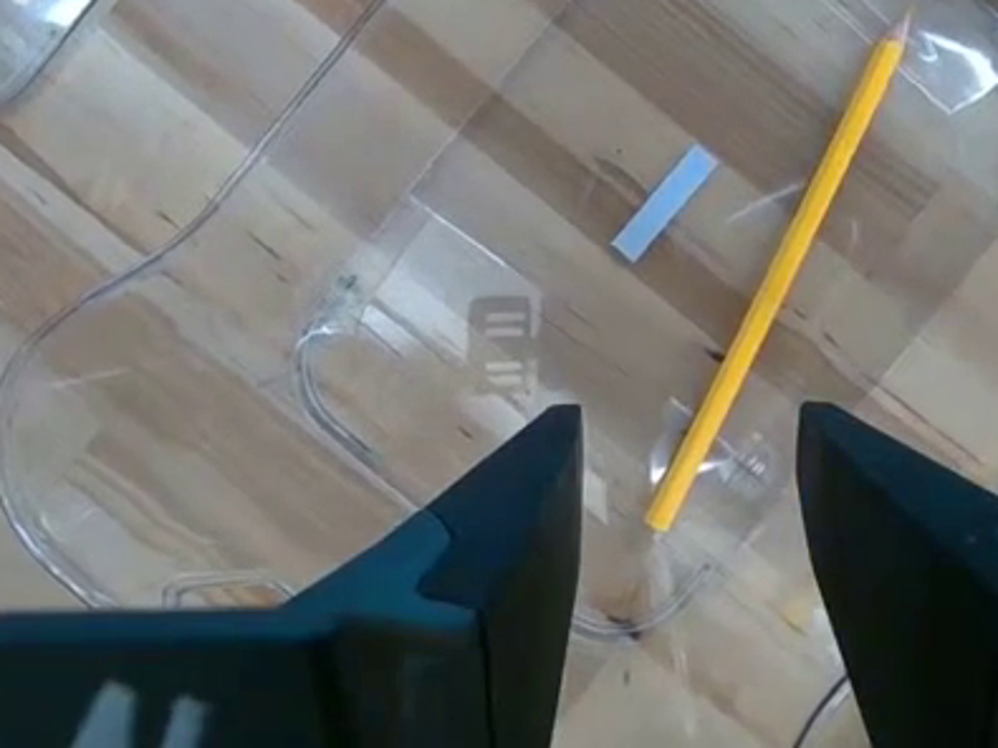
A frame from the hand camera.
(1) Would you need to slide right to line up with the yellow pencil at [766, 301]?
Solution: Yes.
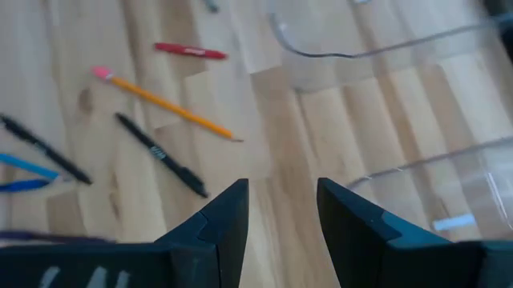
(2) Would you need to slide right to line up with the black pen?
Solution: No.
